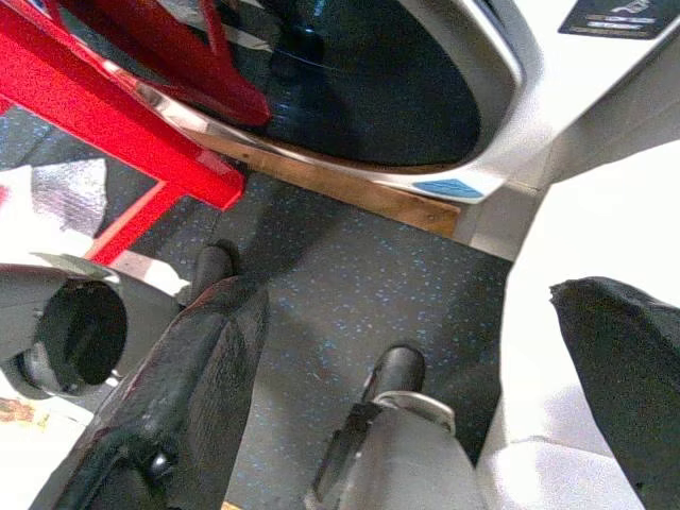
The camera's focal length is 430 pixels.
the floor at (351, 267) depth estimate ... 64.9 centimeters
measured depth of the spot at (401, 238) ... 64.4 centimeters
which nearer the spot at (452, 318) or the spot at (168, 310) ... the spot at (168, 310)
